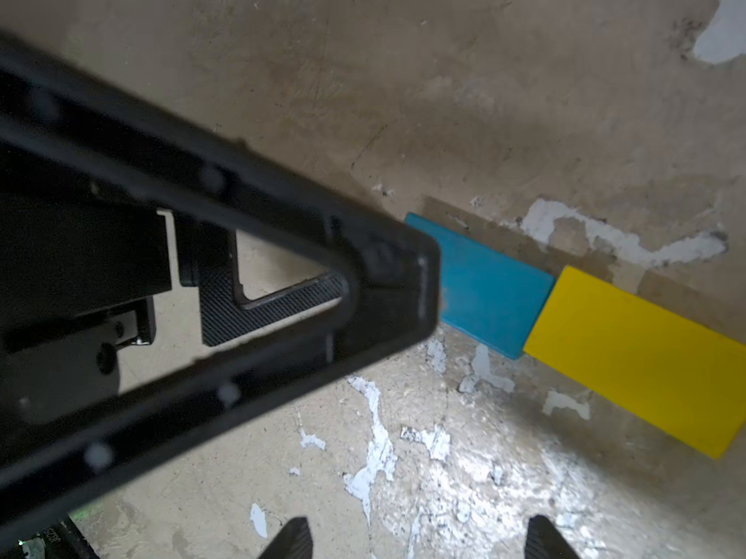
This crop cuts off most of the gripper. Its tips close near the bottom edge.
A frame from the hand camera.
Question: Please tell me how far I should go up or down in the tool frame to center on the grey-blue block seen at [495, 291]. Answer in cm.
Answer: In the tool frame, the vertical correction needed to align with the grey-blue block seen at [495, 291] is 4 cm up.

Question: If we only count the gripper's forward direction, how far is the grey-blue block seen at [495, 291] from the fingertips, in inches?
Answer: The grey-blue block seen at [495, 291] is 2 in ahead.

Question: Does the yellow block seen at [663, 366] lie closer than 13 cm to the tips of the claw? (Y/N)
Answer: Y

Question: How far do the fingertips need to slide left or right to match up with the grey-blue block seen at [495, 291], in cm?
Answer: I'd say 3 cm to the right.

